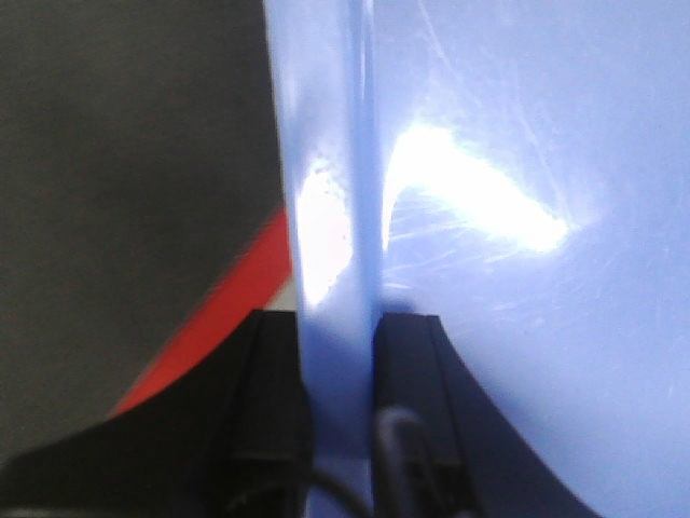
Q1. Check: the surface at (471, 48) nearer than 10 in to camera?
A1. yes

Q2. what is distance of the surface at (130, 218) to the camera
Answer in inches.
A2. 11.5 in

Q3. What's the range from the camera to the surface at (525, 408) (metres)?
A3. 0.136 m

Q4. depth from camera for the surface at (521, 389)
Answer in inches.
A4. 5.3 in

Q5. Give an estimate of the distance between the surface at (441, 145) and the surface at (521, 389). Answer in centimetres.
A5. 6.5 cm

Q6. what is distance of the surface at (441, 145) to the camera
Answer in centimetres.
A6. 12.1 cm

